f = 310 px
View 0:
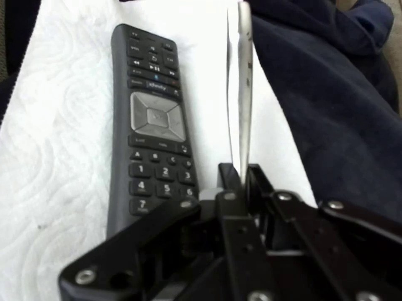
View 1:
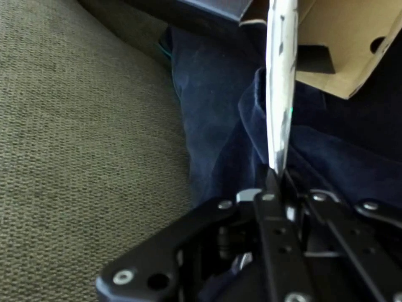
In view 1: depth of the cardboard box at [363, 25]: 0.209 m
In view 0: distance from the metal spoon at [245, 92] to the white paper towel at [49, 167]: 0.111 m
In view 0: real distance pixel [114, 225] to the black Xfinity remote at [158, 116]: 0.072 m
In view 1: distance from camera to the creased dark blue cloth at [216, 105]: 0.268 m
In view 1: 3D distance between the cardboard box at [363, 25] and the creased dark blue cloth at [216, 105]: 0.125 m
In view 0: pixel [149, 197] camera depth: 0.155 m
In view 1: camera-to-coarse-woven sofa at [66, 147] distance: 0.241 m
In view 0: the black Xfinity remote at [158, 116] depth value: 0.188 m
